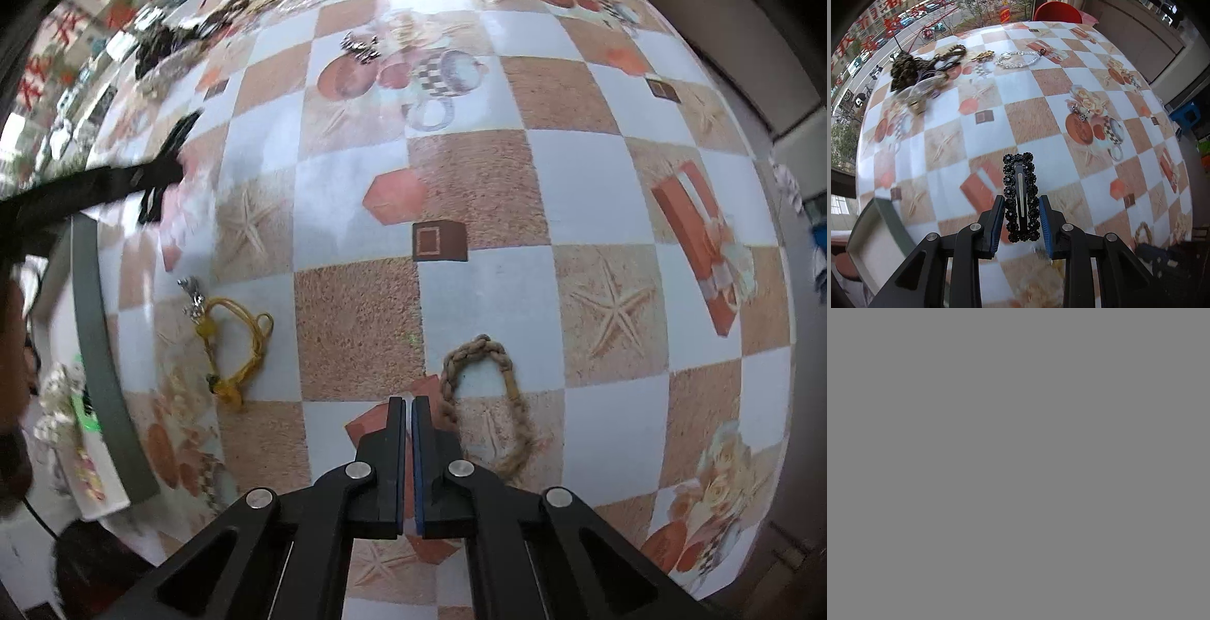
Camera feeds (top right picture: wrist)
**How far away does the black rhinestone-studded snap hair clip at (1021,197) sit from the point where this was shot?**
12.0 cm.

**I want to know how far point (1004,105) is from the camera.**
19.7 cm.

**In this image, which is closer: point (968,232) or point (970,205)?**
Point (968,232).

